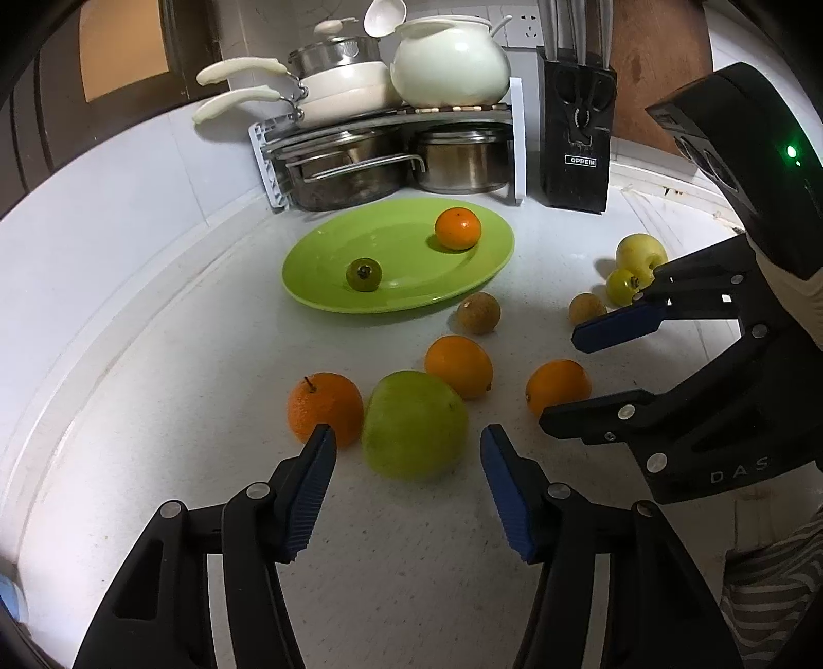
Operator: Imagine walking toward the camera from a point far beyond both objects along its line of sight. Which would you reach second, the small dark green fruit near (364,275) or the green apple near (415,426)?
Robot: The green apple
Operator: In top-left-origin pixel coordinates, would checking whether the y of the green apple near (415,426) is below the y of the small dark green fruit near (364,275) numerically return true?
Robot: No
